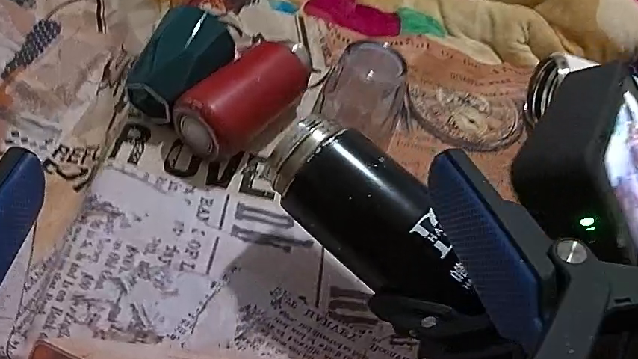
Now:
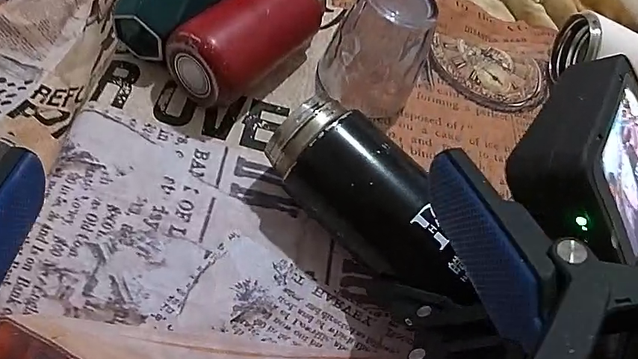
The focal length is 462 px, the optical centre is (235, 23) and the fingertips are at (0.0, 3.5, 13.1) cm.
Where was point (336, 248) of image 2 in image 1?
[324, 276]
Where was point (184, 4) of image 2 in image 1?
[188, 73]
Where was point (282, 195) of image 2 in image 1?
[276, 233]
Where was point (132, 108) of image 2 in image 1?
[145, 164]
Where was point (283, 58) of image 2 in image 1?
[275, 116]
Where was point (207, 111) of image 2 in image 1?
[210, 164]
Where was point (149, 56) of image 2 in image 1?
[158, 119]
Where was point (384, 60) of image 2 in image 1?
[362, 114]
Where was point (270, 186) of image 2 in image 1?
[266, 226]
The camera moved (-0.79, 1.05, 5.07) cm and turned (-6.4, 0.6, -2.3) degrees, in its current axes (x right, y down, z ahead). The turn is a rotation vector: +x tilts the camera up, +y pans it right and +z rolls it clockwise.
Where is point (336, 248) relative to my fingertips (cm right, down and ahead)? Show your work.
Match in image 1: (324, 276)
Lens distortion: too large to triangulate
Depth ≈ 24.3 cm
Right of the camera ≈ 5.9 cm
Down from the camera ≈ 13.3 cm
Offset = (right, down, depth) − fingertips = (5.9, 13.3, 24.3) − (0.0, 3.5, 13.1) = (5.9, 9.8, 11.2) cm
Would the fingertips close on that exact spot? no
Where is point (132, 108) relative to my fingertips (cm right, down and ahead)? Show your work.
Match in image 1: (145, 164)
Lens distortion: small
Without the rotation = (145, 164) rotated by (6.4, -0.6, 2.3) degrees = (138, 106)
Disparity in x = 138 − 132 = 6 px, too small to triangulate
Depth ≈ 30.3 cm
Right of the camera ≈ -7.0 cm
Down from the camera ≈ 5.8 cm
Offset = (right, down, depth) − fingertips = (-7.0, 5.8, 30.3) − (0.0, 3.5, 13.1) = (-7.0, 2.3, 17.2) cm
Would the fingertips close on that exact spot? no
